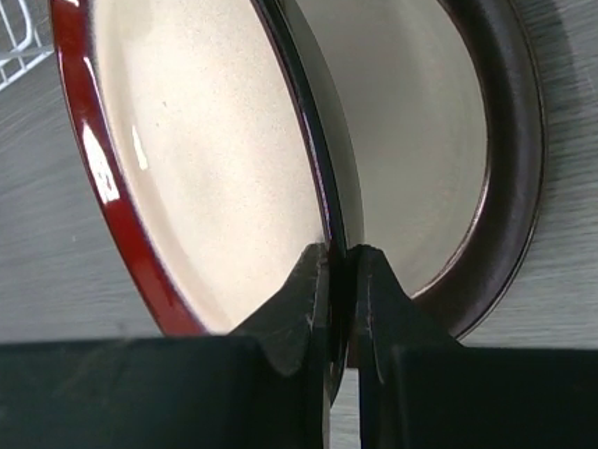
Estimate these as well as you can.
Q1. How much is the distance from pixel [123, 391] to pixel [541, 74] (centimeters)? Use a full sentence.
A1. The Euclidean distance from pixel [123, 391] to pixel [541, 74] measures 20.6 centimeters.

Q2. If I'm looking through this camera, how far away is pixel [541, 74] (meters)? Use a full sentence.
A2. Pixel [541, 74] appears at a camera distance of 0.198 meters.

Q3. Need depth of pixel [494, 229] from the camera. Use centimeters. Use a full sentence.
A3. The range from the camera to pixel [494, 229] is 20.5 centimeters.

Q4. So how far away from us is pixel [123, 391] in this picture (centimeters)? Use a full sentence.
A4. In this image, the depth of pixel [123, 391] is roughly 3.4 centimeters.

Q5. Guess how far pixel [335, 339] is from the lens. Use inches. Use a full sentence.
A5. The camera is separated from pixel [335, 339] by 4.9 inches.

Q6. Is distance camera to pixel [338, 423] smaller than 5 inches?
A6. No

